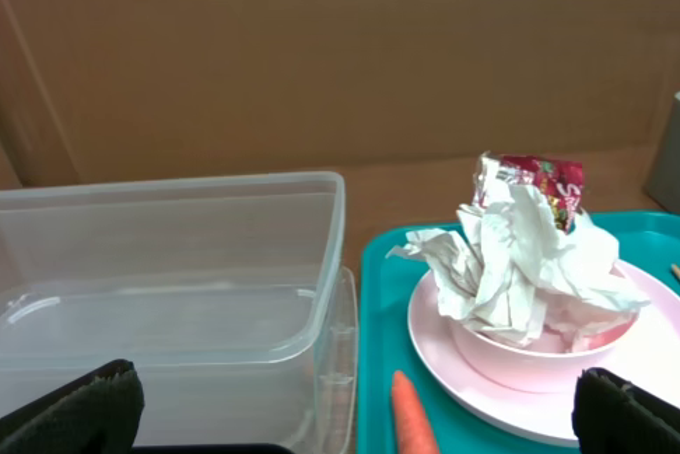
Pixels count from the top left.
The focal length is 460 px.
Camera frame vertical offset sign from the gripper axis for the orange carrot = down
remaining fingertip advance to the red snack wrapper = 0.21 m
the pale pink plate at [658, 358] left/right from fingers = 0.19 m right
required lateral move for the orange carrot = right
